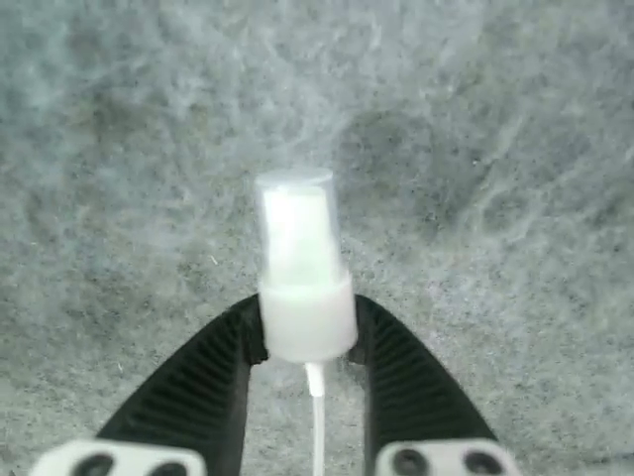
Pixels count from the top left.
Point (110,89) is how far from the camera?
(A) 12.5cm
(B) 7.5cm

A

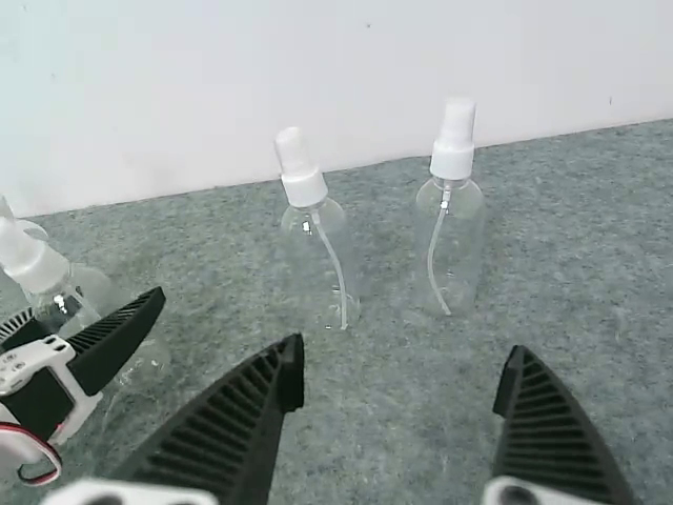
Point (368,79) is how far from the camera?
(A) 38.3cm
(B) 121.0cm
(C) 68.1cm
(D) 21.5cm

A

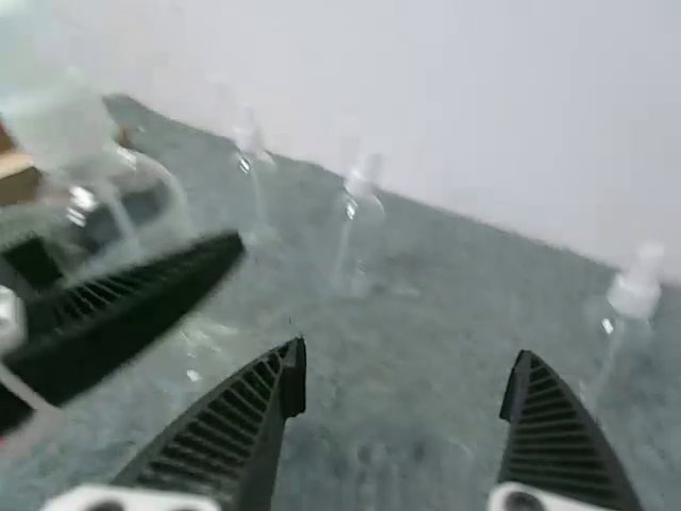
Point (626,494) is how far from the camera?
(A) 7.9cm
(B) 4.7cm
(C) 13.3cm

A

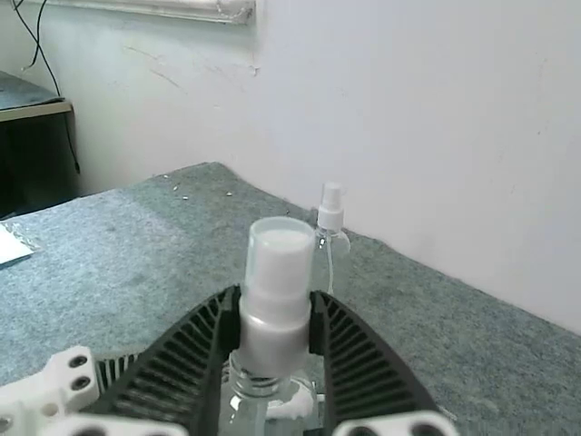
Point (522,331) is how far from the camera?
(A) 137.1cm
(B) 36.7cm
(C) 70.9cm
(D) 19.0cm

B

